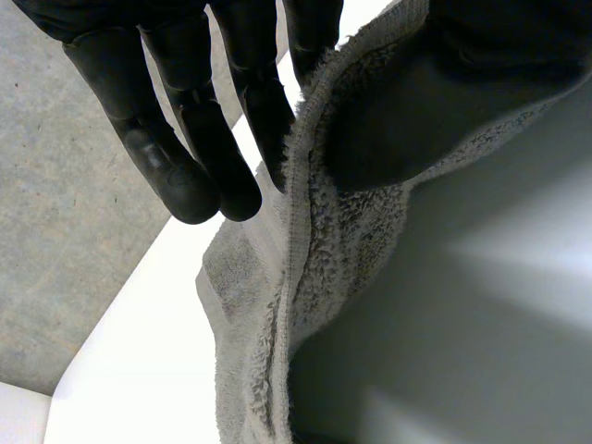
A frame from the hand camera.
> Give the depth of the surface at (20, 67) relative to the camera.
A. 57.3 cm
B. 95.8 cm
A
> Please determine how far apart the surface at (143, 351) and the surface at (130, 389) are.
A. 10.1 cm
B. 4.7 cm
B
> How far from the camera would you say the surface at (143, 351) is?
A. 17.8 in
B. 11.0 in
A
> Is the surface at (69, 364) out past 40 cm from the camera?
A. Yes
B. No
A
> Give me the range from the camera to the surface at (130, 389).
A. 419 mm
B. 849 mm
A
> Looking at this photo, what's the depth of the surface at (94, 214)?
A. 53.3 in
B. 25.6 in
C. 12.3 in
B
